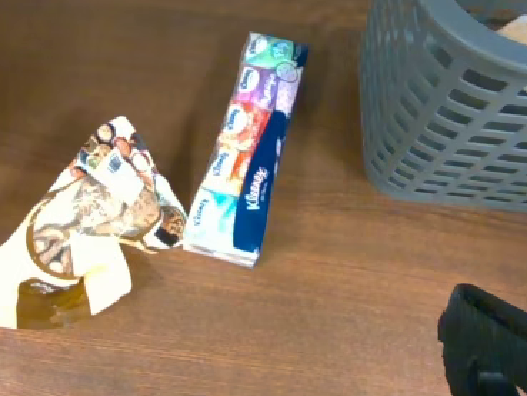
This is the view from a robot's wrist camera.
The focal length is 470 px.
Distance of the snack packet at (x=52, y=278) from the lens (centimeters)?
Around 42.4 cm
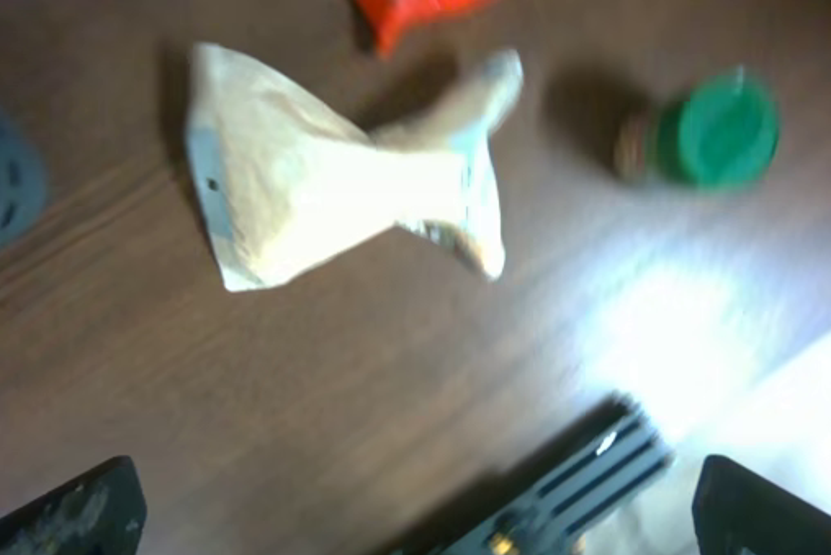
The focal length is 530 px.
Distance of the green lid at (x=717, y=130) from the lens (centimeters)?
Around 31.1 cm
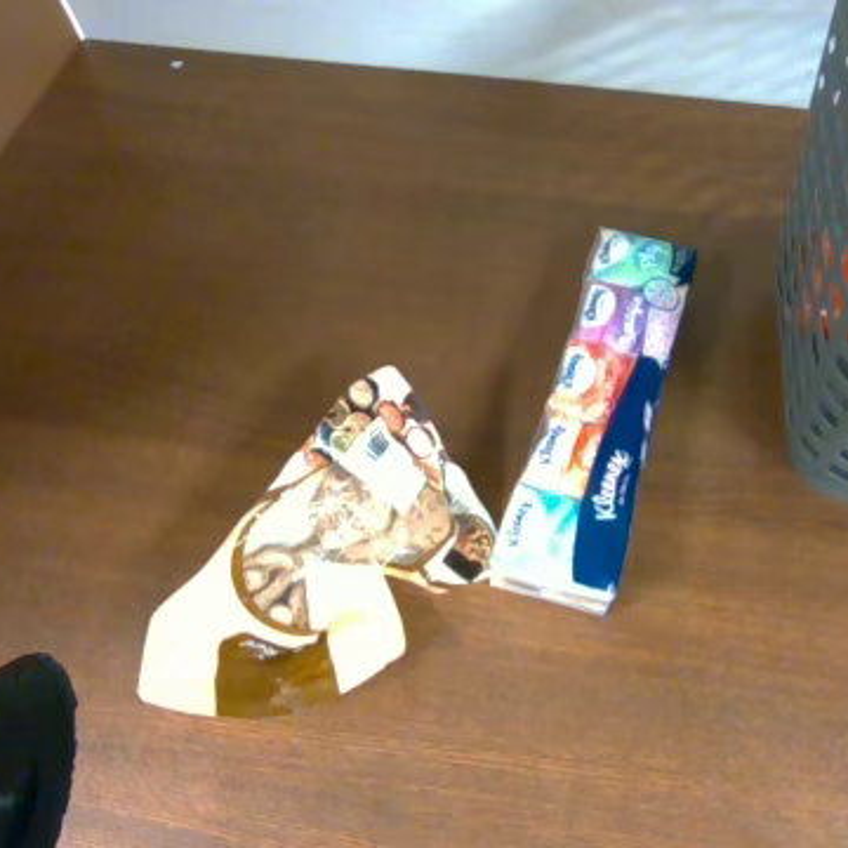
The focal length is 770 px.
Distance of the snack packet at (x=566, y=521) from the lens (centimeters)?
Around 44.1 cm
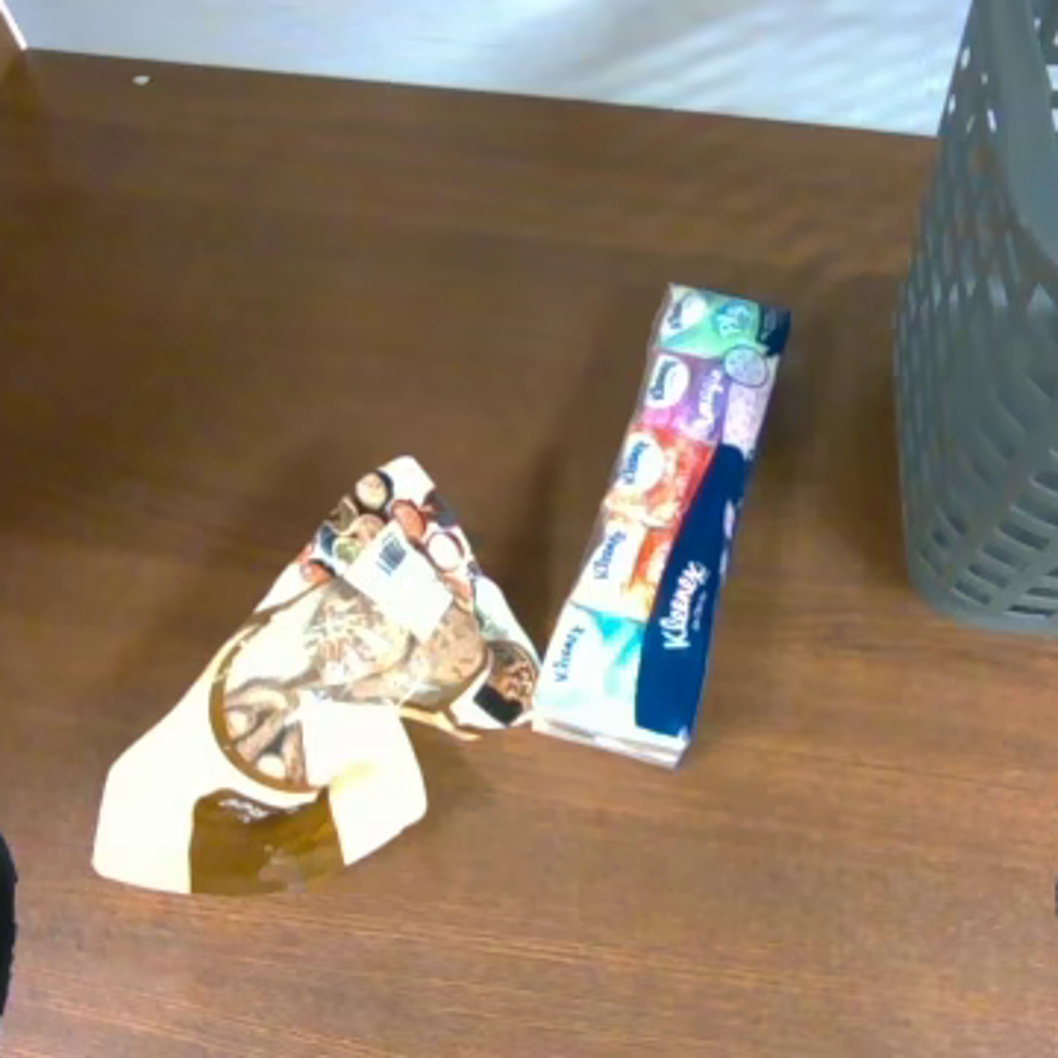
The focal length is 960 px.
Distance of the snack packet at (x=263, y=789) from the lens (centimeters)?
Around 42.3 cm
